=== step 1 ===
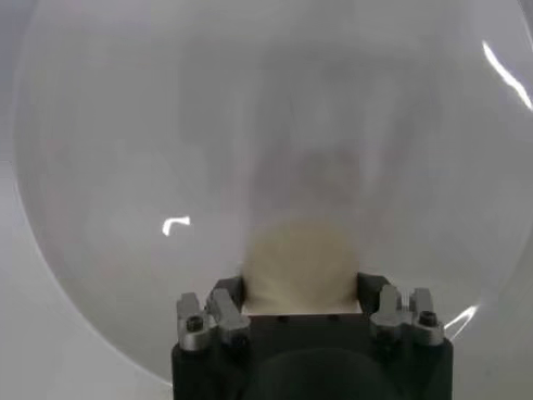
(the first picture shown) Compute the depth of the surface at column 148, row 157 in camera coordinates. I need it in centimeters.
22.5 cm

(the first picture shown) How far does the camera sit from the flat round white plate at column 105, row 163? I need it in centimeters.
22.1 cm

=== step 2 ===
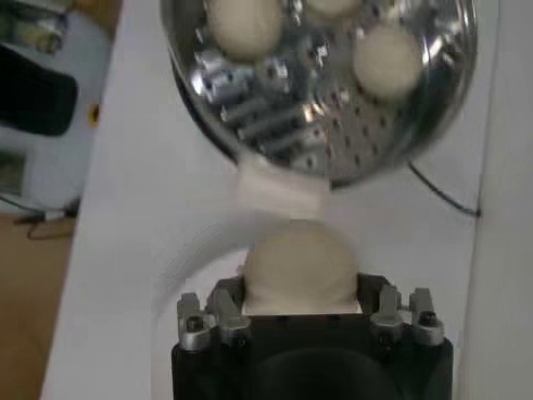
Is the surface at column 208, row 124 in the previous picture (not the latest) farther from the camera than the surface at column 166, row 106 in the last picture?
Nope

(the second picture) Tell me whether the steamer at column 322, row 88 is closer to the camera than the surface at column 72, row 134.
Yep

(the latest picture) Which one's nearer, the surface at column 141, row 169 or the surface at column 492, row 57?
The surface at column 141, row 169

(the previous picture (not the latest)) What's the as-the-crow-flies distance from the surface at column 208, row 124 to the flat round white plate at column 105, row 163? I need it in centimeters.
6.6 cm

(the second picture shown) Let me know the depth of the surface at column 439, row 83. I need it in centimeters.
36.2 cm

